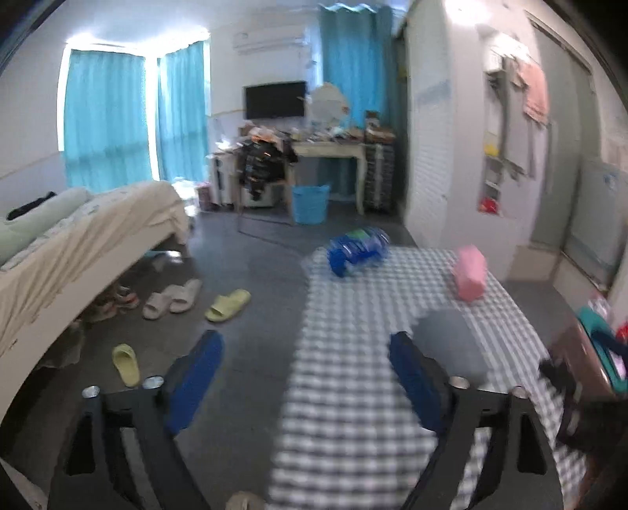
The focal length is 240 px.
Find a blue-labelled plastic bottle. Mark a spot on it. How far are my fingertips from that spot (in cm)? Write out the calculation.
Where the fingertips would meet: at (305, 331), depth: about 13.1 cm
Blue-labelled plastic bottle: at (349, 250), depth: about 39.8 cm
Forward = object depth - fingertip depth = 39.8 - 13.1 = 26.7 cm
Right of the fingertips: about 7.4 cm
Down from the fingertips: about -6.5 cm
Distance = sqrt(forward^2 + right^2 + down^2) = sqrt(26.7^2 + 7.4^2 + (-6.5)^2) = 28.5 cm
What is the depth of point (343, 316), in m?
0.342
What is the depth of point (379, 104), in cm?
208.3
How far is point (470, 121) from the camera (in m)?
0.840
